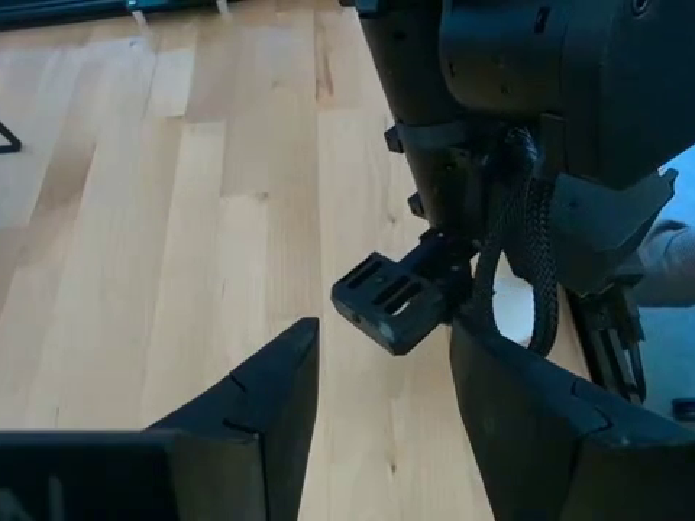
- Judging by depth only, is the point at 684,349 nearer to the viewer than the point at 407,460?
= No
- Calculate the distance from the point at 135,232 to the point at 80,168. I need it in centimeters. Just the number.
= 11.3
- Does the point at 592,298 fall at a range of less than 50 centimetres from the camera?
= Yes
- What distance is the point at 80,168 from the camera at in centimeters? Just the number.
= 47.6
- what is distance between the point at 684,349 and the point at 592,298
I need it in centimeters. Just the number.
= 109.2
